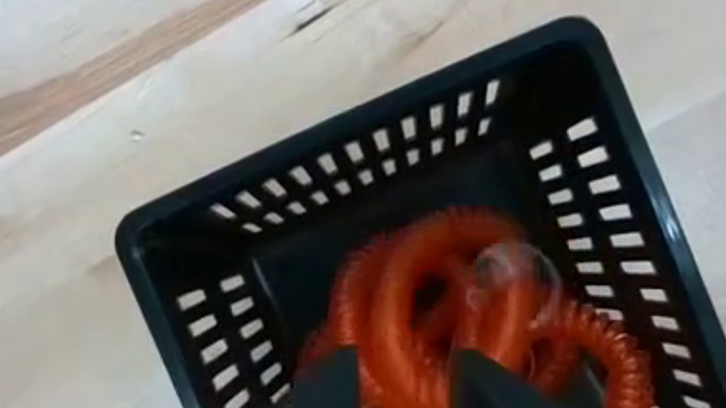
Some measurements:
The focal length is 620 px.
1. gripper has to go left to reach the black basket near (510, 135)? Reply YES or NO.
NO
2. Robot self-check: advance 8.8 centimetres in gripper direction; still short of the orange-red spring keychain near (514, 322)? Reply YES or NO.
NO
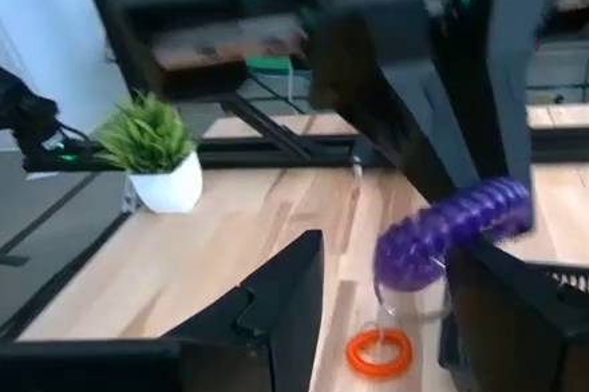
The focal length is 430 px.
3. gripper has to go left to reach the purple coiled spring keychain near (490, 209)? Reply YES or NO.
NO
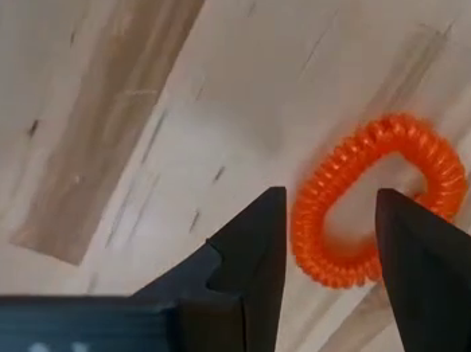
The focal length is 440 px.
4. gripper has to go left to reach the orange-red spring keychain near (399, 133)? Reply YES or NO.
NO
